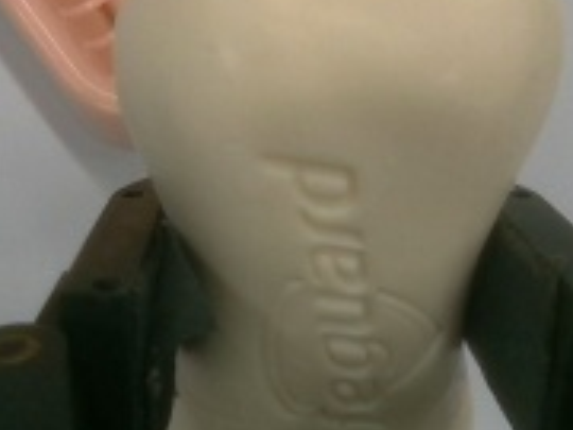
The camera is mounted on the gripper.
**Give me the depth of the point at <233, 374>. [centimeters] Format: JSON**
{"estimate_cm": 9.2}

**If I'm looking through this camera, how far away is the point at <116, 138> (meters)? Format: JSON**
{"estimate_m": 0.174}

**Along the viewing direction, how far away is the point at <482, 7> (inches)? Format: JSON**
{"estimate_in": 2.9}

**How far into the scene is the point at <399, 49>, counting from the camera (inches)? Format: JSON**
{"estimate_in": 2.9}

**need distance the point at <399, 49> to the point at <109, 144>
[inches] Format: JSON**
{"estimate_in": 4.8}

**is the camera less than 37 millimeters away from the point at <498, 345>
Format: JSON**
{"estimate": false}

